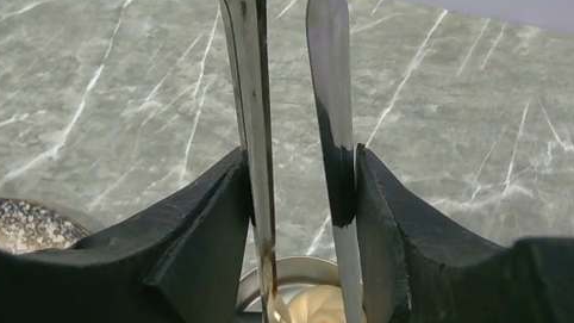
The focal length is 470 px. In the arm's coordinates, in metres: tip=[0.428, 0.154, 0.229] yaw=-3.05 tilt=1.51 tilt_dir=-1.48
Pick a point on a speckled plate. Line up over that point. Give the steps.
Speckled plate: pixel (14, 225)
Where the gripper would land: (310, 299)
Gap right in the image: about -0.220 m
Gap up in the image: about 0.053 m
Image right, in the arm's axes = (cos(yaw), sin(yaw)) = (cos(-3.05), sin(-3.05)) = (-0.996, -0.091)
Image up, in the arm's axes = (-sin(yaw), cos(yaw)) = (0.091, -0.996)
Move = gap right * image right + gap up * image up = -0.220 * (-0.996, -0.091) + 0.053 * (0.091, -0.996) = (0.224, -0.033) m
Target = tip + move = (0.428, 0.154) + (0.224, -0.033) = (0.652, 0.121) m
Distance to move = sqrt(0.224^2 + (-0.033)^2) = 0.226 m
Lined up before moving (within 0.02 m)? 0.226 >= 0.02, so no
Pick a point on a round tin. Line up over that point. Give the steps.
Round tin: pixel (298, 273)
Where the gripper would land: (310, 299)
Gap right in the image: about -0.008 m
Gap up in the image: about 0.017 m
Image right, in the arm's axes = (cos(yaw), sin(yaw)) = (cos(-3.05), sin(-3.05)) = (-0.996, -0.091)
Image up, in the arm's axes = (-sin(yaw), cos(yaw)) = (0.091, -0.996)
Move = gap right * image right + gap up * image up = -0.008 * (-0.996, -0.091) + 0.017 * (0.091, -0.996) = (0.010, -0.016) m
Target = tip + move = (0.428, 0.154) + (0.010, -0.016) = (0.438, 0.138) m
Distance to move = sqrt(0.010^2 + (-0.016)^2) = 0.019 m
Lined up before moving (within 0.02 m)? 0.019 < 0.02, so yes
